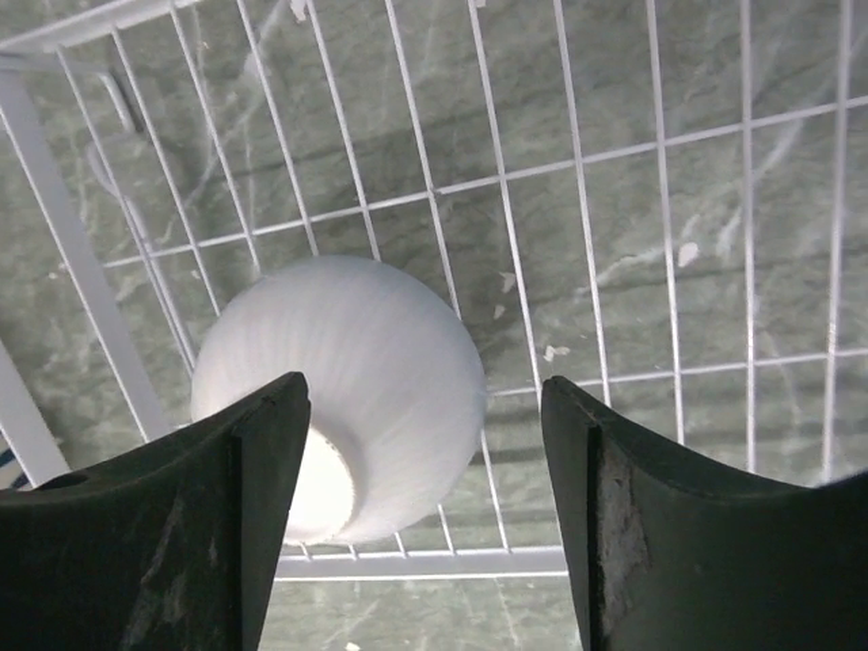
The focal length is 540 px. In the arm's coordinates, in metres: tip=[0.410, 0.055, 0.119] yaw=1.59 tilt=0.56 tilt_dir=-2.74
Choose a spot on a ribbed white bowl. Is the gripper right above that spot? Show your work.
Ribbed white bowl: pixel (387, 358)
Spot straight below the gripper: (490, 275)
Gap right in the picture ~ -0.020 m
Gap up in the picture ~ -0.004 m
Picture right, in the arm's axes = (cos(yaw), sin(yaw)) = (cos(1.59), sin(1.59)) = (-0.019, 1.000)
Picture up, in the arm's axes = (-sin(yaw), cos(yaw)) = (-1.000, -0.019)
Move = gap right * picture right + gap up * picture up = -0.020 * (-0.019, 1.000) + (-0.004) * (-1.000, -0.019) = (0.004, -0.020) m
Target = tip + move = (0.410, 0.055) + (0.004, -0.020) = (0.414, 0.035) m
Length of the move = sqrt(0.004**2 + (-0.020)**2) = 0.02040 m
Lined up (within 0.02 m)? 0.02040 >= 0.02, so no
